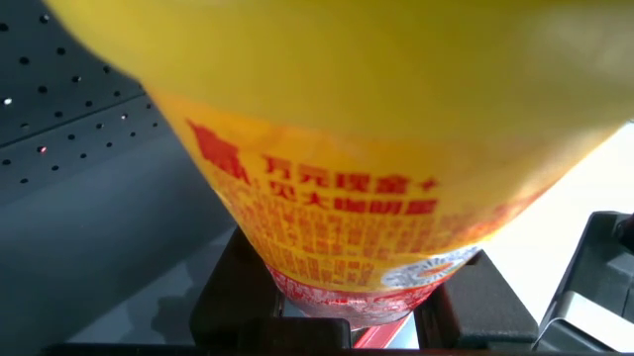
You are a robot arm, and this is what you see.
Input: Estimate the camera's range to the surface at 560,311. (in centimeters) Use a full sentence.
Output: The estimated depth of the surface at 560,311 from the camera is 34.2 centimeters.
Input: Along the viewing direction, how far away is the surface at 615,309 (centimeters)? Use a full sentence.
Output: From the viewpoint of this photo, the surface at 615,309 is 33.9 centimeters away.
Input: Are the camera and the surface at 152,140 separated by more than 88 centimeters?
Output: no
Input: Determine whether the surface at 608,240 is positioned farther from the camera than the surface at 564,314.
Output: yes
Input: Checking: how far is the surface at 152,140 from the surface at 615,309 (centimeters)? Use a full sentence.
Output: Measured in 3D, the distance from the surface at 152,140 to the surface at 615,309 is 52.7 centimeters.
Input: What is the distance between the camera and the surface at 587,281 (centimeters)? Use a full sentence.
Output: The range from the camera to the surface at 587,281 is 36.3 centimeters.
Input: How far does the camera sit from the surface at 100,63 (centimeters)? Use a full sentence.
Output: The picture puts the surface at 100,63 at a depth of 28.5 centimeters.
